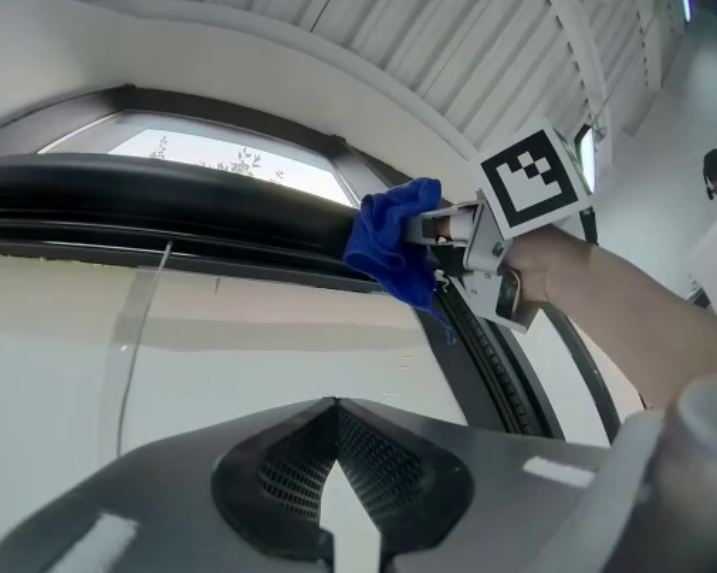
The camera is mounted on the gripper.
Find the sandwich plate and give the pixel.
can't see any sandwich plate

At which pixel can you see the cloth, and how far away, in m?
(388, 238), 0.208 m

